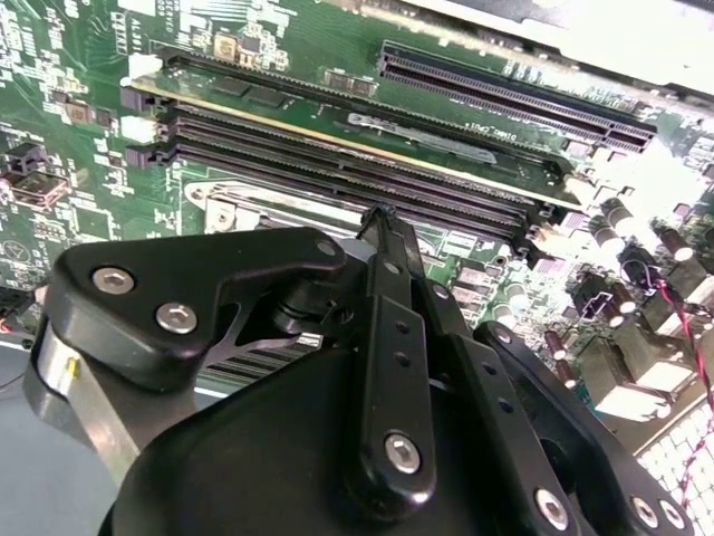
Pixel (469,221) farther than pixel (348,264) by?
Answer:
~4.7 centimeters.
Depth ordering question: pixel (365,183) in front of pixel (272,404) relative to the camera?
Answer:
No.
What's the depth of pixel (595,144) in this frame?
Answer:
~15.1 centimeters.
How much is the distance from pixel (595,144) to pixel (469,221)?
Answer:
~5.0 centimeters.
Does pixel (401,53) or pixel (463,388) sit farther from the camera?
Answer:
Pixel (401,53).
